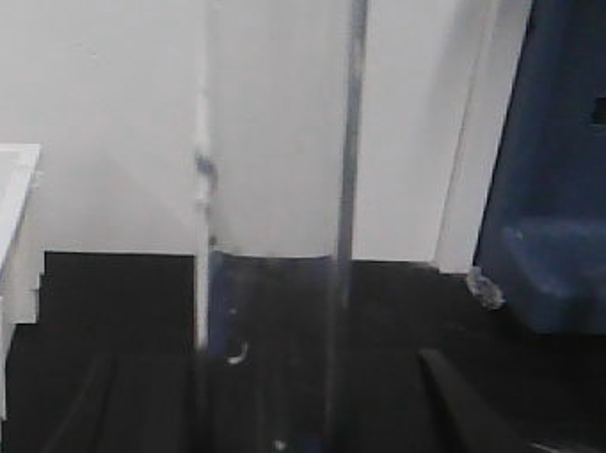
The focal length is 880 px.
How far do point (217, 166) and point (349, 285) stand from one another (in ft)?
1.90

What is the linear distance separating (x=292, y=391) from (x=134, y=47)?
0.53 metres

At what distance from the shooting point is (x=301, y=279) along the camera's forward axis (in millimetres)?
98

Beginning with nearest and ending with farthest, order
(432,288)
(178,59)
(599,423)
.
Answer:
(599,423)
(178,59)
(432,288)

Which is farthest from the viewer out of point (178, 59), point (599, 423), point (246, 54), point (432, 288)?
point (432, 288)

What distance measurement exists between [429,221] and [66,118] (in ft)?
0.91

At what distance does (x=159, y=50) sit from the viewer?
0.59 metres

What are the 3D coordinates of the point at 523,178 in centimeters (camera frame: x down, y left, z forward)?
(-3.4, -15.7, 63.5)

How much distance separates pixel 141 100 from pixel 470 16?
9.17 inches

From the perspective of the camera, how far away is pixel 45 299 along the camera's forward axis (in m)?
0.59

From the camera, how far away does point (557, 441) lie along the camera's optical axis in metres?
0.54

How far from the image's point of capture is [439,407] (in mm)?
96

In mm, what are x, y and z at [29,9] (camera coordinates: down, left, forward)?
(-143, 181, 574)

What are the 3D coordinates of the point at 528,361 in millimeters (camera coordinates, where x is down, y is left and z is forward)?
(90, -150, 604)

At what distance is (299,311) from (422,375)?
17 mm

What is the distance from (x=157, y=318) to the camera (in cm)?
60.8

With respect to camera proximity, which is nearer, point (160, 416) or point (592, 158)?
point (160, 416)

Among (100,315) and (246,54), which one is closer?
(246,54)

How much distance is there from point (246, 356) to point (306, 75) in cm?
3.2

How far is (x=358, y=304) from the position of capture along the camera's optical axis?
2.145 feet

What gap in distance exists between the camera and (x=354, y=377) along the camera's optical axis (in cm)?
10.0

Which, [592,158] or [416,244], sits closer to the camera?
[592,158]

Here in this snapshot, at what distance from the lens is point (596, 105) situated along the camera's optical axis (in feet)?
2.00
